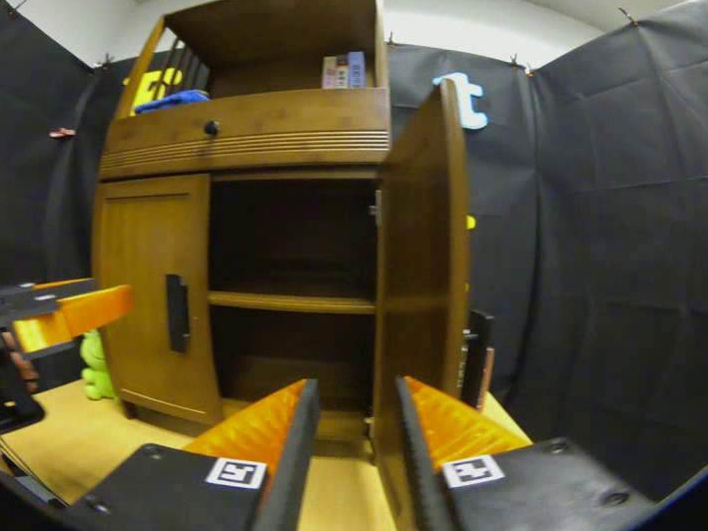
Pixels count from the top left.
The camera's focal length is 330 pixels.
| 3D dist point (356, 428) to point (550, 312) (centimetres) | 81.4 |
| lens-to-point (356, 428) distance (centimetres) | 57.5 |
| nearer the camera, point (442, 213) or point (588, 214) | point (442, 213) |
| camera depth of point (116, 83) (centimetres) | 82.5 |
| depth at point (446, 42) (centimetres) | 100.1 |
